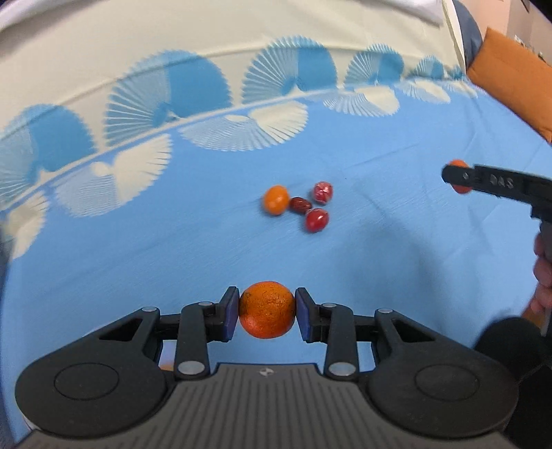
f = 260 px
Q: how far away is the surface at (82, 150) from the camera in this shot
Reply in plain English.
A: The camera is 40.3 centimeters from the surface at (82, 150).
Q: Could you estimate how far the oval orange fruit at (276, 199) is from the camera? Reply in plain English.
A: Roughly 34.3 centimeters.
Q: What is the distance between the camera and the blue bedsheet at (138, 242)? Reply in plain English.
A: 33.9 centimeters or so.
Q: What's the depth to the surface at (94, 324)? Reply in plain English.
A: It's about 26.0 centimeters away.
